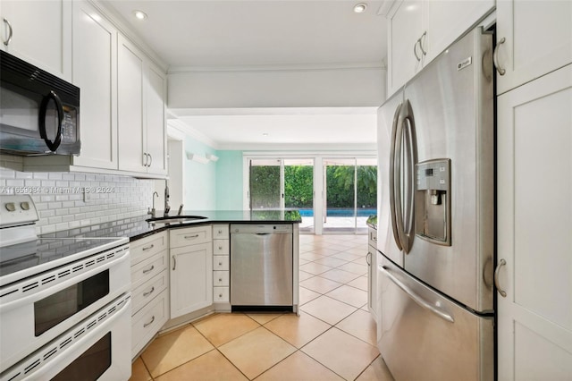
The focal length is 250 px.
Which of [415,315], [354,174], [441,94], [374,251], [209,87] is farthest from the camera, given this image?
[354,174]

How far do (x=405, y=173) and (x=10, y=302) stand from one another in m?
1.66

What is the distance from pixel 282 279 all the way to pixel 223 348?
2.45ft

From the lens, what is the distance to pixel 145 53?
7.35ft

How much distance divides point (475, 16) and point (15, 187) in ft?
8.09

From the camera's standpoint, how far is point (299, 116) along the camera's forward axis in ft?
13.6

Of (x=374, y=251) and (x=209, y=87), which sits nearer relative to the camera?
(x=374, y=251)

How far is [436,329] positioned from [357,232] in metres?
5.85

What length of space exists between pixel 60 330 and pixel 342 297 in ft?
8.02

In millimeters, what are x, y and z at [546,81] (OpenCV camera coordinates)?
(733, -306, 705)

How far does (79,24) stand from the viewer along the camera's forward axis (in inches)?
61.0

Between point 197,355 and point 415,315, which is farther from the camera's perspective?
point 197,355

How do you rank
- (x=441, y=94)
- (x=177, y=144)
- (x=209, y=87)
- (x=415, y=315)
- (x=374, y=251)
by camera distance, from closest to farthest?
(x=441, y=94) < (x=415, y=315) < (x=374, y=251) < (x=209, y=87) < (x=177, y=144)

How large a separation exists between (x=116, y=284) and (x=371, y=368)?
168 centimetres

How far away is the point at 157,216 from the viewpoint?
2.70 m

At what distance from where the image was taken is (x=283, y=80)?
2580 mm

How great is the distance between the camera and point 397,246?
1.42 m

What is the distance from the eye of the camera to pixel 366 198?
682 centimetres

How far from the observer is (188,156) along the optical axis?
4805 mm

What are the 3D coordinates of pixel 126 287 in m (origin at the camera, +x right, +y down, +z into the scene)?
(-0.93, 0.57, 1.46)

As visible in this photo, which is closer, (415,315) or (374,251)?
(415,315)

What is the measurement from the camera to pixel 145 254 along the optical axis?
1790mm

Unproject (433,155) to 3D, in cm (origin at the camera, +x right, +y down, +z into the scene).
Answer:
(64, -15, 109)
